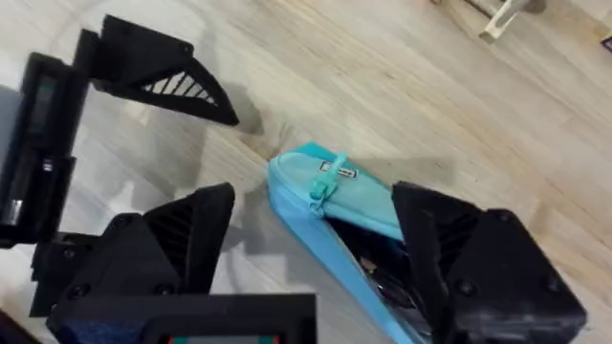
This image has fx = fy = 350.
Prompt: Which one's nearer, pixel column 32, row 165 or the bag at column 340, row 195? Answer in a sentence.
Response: Pixel column 32, row 165 sits closer.

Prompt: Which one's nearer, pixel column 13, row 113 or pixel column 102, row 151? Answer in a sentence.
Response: Pixel column 13, row 113 sits closer.

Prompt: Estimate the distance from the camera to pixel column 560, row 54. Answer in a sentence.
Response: The depth is 0.353 m.

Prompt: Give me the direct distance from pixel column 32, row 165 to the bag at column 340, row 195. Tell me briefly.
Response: Just about 0.189 m.

